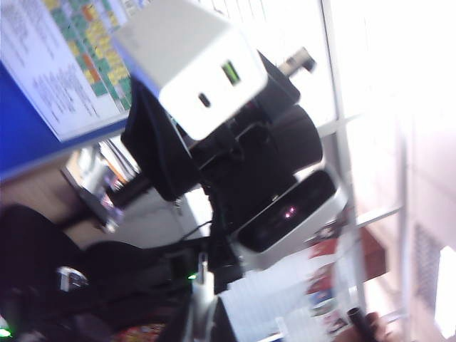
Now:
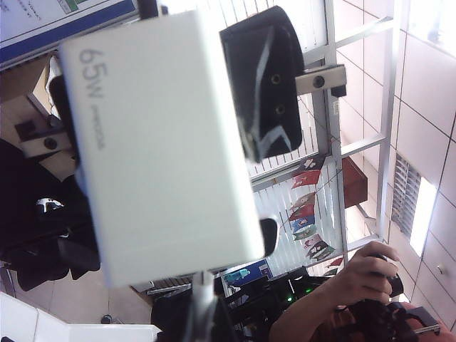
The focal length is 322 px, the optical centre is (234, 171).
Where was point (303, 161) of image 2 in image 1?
[320, 230]
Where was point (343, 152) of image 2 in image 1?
[360, 221]
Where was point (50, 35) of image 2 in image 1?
[105, 129]
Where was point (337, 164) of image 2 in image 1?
[355, 234]
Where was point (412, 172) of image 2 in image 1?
[435, 240]
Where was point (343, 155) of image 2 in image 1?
[361, 224]
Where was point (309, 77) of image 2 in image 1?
moved
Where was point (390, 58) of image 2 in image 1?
[400, 131]
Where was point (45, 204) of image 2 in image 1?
[67, 275]
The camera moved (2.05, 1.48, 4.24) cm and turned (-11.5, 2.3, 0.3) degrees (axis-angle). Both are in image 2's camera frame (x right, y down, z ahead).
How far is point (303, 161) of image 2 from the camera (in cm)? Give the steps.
Match in image 1: (320, 230)
Lens distortion: small
With the camera's turn undone = (320, 230) rotated by (11.5, -2.3, -0.3) degrees = (305, 164)
Disparity in y = 164 − 161 = 3 px, too small to triangulate
Depth by eye ≈ 223.5 cm
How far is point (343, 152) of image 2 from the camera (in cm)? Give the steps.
Match in image 1: (360, 221)
Lens distortion: small
With the camera's turn undone = (360, 221) rotated by (11.5, -2.3, -0.3) degrees = (344, 155)
Disparity in y = 155 − 152 = 3 px, too small to triangulate
Depth by eye ≈ 232.8 cm
